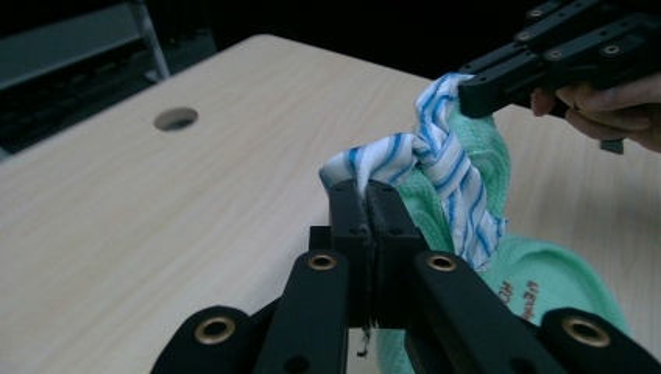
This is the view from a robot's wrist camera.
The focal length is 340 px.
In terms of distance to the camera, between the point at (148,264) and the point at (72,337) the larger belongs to the point at (148,264).
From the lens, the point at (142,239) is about 10.6 inches away.
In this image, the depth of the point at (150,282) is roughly 9.5 inches.
